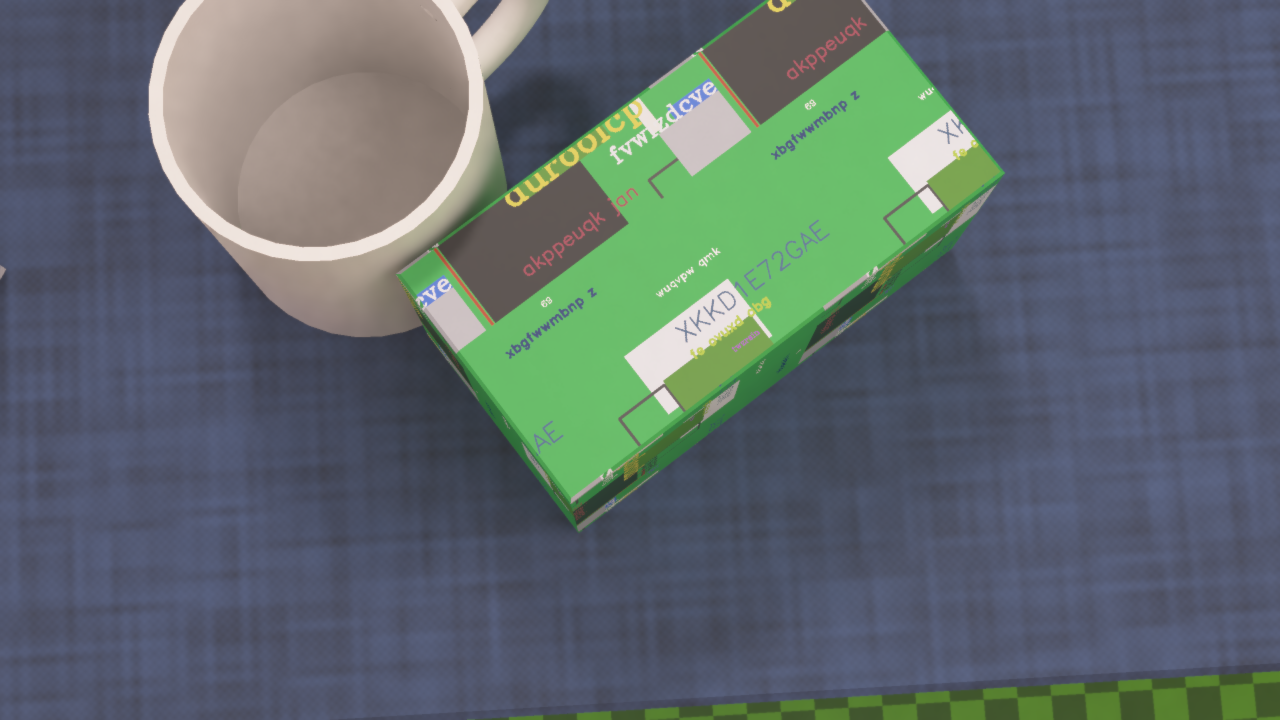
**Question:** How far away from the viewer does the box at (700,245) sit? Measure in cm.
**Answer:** 47.4

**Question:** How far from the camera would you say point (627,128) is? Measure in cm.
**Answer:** 47.8

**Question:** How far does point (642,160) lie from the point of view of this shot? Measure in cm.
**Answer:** 47.7

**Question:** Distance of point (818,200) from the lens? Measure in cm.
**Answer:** 47.5

